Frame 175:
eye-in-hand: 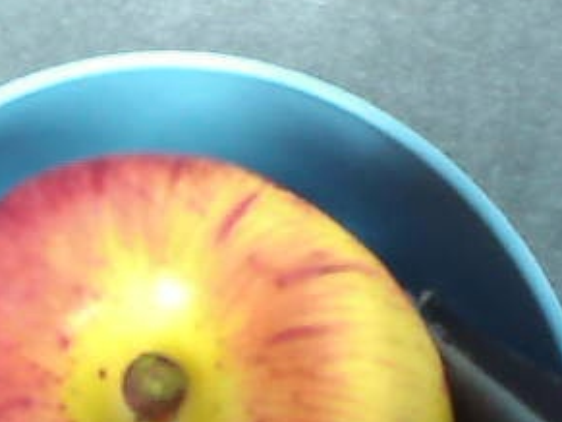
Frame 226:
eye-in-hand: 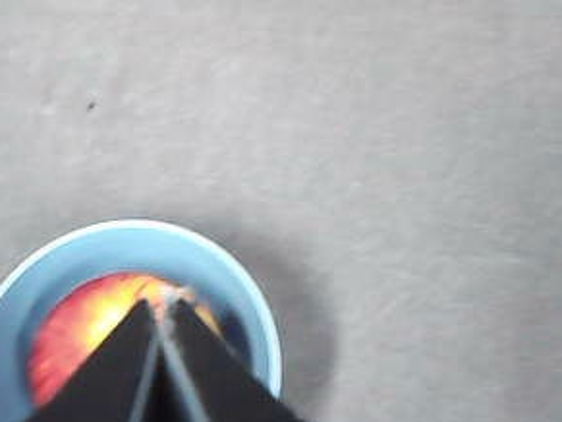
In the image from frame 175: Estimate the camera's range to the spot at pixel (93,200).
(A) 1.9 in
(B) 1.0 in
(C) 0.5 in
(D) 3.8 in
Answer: D
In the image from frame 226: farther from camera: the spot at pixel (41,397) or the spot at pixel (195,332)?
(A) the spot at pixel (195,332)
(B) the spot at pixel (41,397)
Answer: B
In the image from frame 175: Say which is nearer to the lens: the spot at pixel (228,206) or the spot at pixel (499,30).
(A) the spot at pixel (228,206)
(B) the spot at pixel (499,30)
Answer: A
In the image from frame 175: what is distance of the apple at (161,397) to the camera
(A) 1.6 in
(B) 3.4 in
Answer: B
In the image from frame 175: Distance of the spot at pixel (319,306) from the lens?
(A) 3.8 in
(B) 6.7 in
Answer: A
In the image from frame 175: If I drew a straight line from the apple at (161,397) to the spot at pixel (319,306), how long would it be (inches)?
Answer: 0.8 in
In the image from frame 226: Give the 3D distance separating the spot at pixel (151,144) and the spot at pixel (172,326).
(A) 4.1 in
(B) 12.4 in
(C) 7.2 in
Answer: B
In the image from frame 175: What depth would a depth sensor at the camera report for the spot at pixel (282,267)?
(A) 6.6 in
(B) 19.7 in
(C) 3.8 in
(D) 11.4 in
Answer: C
